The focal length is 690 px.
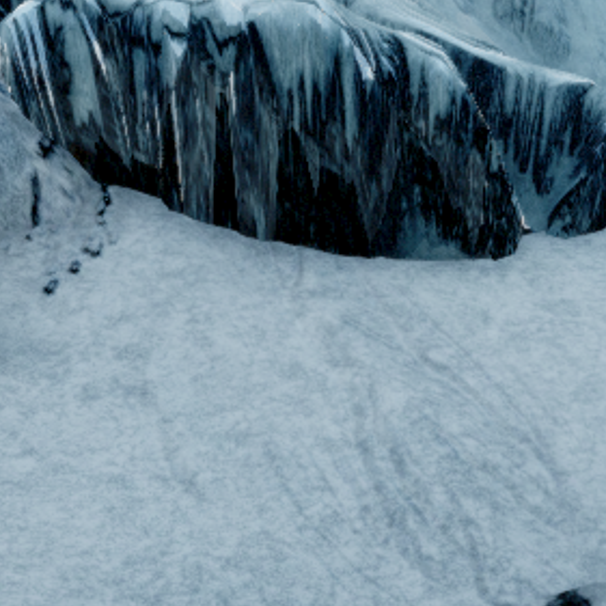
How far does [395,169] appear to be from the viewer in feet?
16.1

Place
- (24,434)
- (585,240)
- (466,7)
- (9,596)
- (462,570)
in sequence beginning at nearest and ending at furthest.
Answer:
(9,596), (462,570), (24,434), (585,240), (466,7)

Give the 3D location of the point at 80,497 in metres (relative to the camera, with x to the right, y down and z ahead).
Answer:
(-1.08, 0.99, 3.58)

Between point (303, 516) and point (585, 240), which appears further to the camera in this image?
point (585, 240)

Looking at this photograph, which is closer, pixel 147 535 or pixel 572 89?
pixel 147 535

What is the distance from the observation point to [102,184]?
5.29m

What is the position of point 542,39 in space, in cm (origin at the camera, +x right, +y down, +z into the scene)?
(236, -248, 702)

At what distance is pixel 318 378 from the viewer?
13.9ft

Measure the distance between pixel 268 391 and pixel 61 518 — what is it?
130 centimetres

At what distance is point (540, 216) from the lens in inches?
220

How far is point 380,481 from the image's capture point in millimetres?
3702

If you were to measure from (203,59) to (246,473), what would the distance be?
2500mm

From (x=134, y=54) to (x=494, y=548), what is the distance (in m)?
3.70

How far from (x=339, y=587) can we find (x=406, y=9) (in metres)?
4.59

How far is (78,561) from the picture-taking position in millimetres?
3268

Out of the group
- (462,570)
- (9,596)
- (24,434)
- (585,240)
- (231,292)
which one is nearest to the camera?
(9,596)

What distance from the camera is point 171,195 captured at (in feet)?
16.9

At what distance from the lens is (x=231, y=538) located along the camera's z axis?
135 inches

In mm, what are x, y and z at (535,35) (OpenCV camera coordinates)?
(2293, -2517, 7028)

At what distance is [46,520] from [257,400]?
4.15 ft

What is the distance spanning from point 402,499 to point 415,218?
2.20m

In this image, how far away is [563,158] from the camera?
5617 millimetres

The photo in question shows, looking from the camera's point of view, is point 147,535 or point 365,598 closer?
point 365,598
